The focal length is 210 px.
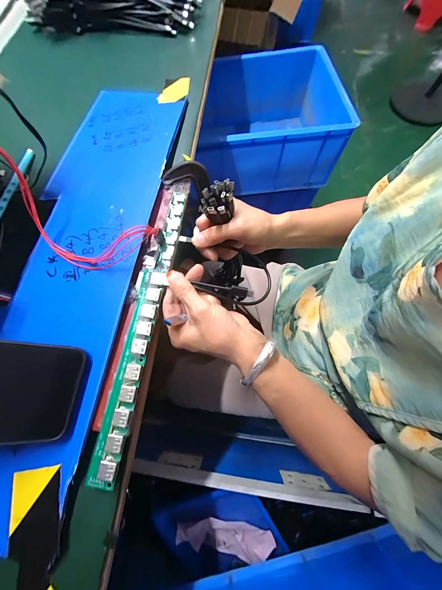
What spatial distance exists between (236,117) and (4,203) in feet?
2.353

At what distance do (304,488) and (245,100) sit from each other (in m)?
1.021

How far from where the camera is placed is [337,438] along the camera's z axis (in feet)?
0.656

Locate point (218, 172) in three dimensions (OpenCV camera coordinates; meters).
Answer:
(-0.007, -0.320, 0.537)

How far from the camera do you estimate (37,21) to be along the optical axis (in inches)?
15.22

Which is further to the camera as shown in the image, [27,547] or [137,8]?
[137,8]

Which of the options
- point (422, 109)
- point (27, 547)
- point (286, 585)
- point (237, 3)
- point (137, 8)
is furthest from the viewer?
point (422, 109)

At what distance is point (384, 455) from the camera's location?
185 millimetres

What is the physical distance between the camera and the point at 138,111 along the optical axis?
12.23 inches

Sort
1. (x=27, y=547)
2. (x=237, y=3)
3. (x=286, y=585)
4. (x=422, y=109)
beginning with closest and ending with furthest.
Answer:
(x=27, y=547) < (x=286, y=585) < (x=237, y=3) < (x=422, y=109)

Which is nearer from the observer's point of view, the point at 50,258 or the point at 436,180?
the point at 436,180

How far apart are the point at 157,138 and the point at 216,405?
51.4 cm

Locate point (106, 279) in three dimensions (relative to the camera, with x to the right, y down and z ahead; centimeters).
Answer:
(-12.4, -1.7, 22.4)

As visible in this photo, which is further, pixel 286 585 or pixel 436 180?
pixel 286 585

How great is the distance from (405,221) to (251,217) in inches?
6.02

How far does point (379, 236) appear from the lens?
233 millimetres

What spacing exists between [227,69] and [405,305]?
0.772m

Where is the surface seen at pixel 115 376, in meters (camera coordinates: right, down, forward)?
(-0.103, 0.079, 0.201)

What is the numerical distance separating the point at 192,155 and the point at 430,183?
0.944ft

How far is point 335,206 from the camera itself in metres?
0.294

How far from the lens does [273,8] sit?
50.69 inches

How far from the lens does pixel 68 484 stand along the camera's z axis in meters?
0.174

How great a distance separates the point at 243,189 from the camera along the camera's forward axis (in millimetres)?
599
